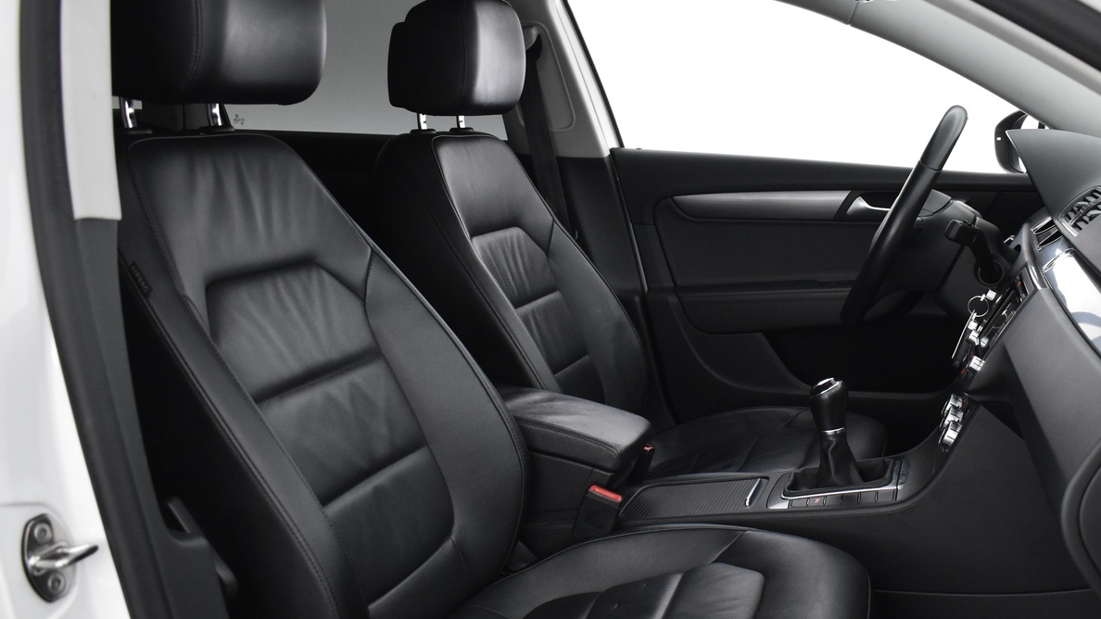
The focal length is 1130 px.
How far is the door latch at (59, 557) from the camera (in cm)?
92.3
